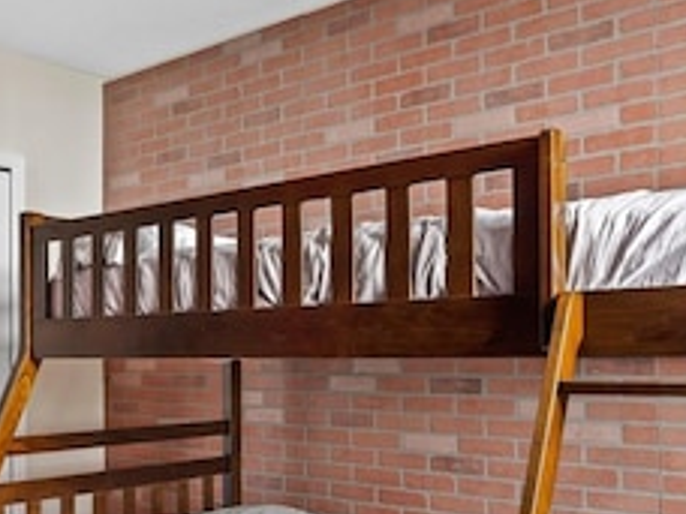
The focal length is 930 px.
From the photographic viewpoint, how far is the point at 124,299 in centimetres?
242

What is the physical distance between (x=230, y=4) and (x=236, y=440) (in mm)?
1638

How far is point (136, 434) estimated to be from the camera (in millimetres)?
3071

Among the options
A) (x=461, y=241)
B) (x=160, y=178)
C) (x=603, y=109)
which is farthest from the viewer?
(x=160, y=178)

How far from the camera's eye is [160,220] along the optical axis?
7.66 feet

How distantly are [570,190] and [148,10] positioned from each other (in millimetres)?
1657

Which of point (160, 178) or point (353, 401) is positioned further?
point (160, 178)

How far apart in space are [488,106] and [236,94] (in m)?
1.11

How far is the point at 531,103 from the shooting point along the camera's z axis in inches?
127

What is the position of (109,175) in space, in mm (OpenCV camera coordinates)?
(-1096, -386, 4329)

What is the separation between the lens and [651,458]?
9.40 feet

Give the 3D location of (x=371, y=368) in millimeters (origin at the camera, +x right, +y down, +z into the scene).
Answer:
(87, 402, 3395)

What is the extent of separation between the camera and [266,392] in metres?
3.63

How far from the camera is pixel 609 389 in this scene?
1572 millimetres

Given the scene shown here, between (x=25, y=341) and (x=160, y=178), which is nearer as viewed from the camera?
(x=25, y=341)

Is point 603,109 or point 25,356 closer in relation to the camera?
point 25,356

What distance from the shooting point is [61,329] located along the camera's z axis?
2.55 metres

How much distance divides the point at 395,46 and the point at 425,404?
1.25 meters

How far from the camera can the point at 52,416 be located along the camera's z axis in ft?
12.8

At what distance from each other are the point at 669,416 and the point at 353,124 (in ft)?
4.80

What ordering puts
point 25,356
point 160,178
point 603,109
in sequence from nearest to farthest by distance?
point 25,356
point 603,109
point 160,178

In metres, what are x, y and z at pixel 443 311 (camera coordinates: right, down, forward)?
(0.18, 0.11, 1.90)

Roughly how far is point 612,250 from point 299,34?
215 centimetres
